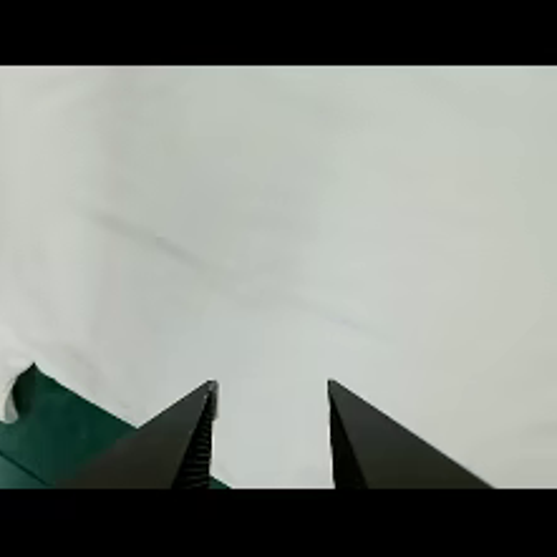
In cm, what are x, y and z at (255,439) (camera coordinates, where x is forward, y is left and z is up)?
(38.9, 1.5, -11.0)

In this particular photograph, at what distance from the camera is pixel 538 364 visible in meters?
0.31

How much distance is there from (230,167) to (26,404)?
291 mm

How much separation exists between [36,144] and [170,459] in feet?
1.28

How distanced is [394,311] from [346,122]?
11.3 cm

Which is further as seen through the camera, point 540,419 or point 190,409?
point 540,419

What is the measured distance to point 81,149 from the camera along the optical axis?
0.42m

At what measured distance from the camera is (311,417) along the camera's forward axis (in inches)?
14.56

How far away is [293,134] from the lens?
35.5cm

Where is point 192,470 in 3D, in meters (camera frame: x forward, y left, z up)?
(0.137, 0.021, -0.046)

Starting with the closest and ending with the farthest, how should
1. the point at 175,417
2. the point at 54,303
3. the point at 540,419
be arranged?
the point at 175,417 → the point at 540,419 → the point at 54,303

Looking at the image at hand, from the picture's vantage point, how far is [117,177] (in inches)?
16.30

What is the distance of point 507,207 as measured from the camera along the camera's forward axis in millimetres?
311

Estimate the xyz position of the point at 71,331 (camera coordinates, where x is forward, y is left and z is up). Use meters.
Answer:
(0.452, 0.165, -0.042)

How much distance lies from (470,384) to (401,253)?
0.269ft

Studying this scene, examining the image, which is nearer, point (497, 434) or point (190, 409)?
point (190, 409)

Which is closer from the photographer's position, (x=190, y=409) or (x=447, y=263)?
(x=190, y=409)

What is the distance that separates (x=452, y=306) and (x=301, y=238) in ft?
0.32

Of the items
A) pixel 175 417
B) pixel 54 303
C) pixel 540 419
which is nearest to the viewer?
pixel 175 417

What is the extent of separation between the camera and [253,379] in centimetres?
38.4

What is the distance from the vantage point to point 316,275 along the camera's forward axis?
0.36m

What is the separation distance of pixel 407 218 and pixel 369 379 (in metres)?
0.10

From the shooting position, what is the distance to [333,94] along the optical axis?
1.126 ft
